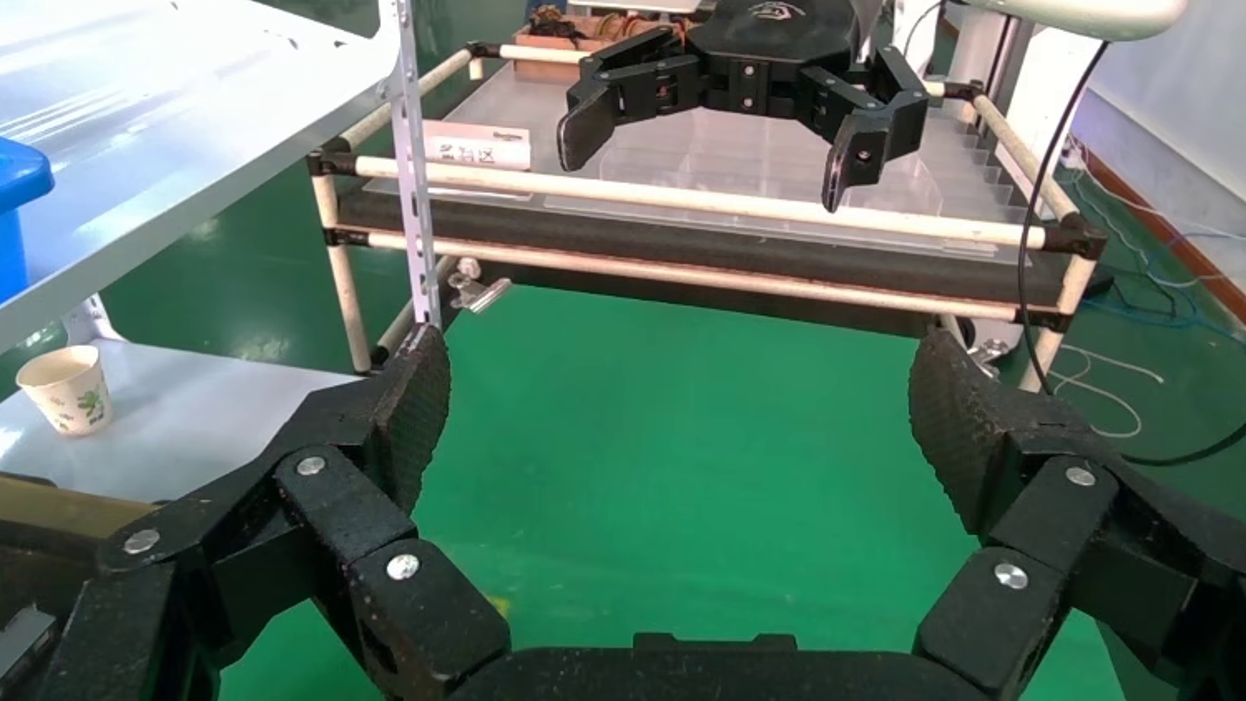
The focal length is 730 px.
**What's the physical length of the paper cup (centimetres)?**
9.8 centimetres

